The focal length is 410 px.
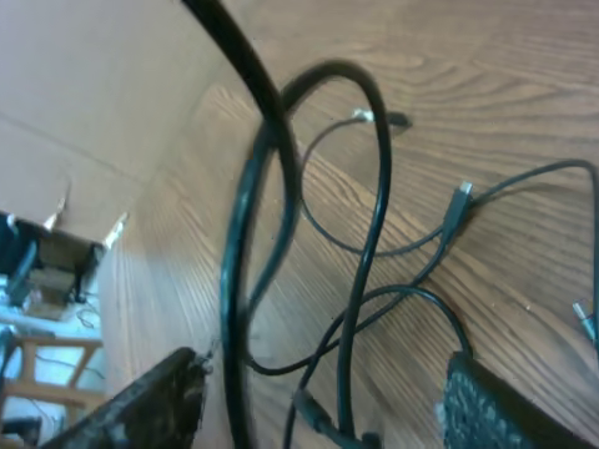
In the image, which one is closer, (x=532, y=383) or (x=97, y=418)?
(x=97, y=418)

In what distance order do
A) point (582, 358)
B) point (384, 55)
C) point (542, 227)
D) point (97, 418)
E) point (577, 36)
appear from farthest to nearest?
point (384, 55) > point (577, 36) > point (542, 227) > point (582, 358) > point (97, 418)

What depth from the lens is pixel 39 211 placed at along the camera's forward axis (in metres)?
0.761

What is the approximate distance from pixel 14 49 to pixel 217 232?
0.450m

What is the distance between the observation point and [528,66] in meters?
0.266

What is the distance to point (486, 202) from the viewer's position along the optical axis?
0.251 meters

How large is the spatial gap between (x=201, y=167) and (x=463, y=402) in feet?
1.896

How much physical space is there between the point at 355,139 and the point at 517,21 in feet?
0.517

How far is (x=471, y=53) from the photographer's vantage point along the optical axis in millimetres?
309

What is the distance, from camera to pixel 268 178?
455 mm

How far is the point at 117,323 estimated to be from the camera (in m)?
0.623

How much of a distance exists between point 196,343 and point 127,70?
50.2 cm

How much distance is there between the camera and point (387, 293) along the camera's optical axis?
0.924ft

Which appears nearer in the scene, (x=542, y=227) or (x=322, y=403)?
(x=542, y=227)

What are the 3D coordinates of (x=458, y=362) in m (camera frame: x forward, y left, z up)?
(0.085, -0.034, -0.030)

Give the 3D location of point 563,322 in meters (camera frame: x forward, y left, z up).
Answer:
(0.195, -0.134, -0.050)

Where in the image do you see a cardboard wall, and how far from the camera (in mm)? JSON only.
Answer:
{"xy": [46, 101], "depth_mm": 683}

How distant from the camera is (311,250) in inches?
14.12
